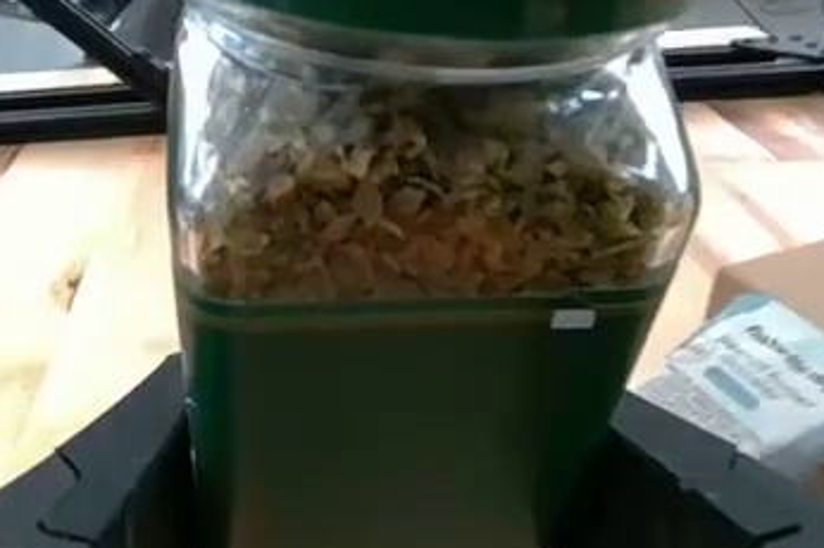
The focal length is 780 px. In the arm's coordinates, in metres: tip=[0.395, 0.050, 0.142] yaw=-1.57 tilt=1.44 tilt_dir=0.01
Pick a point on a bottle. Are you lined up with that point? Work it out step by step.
Bottle: at (427, 294)
Where the gripper would land, going straight down: below the picture
Gap right in the picture ≈ 0.003 m
Gap up in the picture ≈ -0.033 m (as if seen from straight overhead; perspective puts the point's pixel above the landing spot)
Picture right, in the arm's axes = (cos(yaw), sin(yaw)) = (cos(-1.57), sin(-1.57)) = (0.001, -1.000)
Picture up, in the arm's axes = (-sin(yaw), cos(yaw)) = (1.000, 0.001)
Move = gap right × picture right + gap up × picture up = 0.003 × (0.001, -1.000) + (-0.033) × (1.000, 0.001) = (-0.033, -0.003) m
Target = tip + move = (0.395, 0.050) + (-0.033, -0.003) = (0.362, 0.047) m
Distance to move = √((-0.033)² + (-0.003)²) = 0.033 m
Lined up (within 0.02 m)? 0.033 ≥ 0.02, so no
